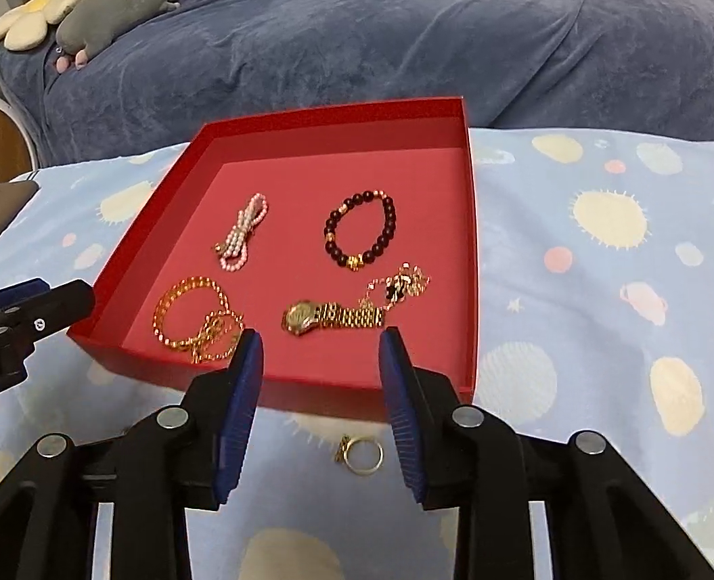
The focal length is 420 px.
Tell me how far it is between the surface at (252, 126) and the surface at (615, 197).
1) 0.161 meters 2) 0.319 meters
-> 2
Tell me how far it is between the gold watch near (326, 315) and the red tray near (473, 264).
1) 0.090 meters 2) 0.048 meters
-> 1
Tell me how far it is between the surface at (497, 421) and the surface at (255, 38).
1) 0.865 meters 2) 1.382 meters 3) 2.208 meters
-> 1
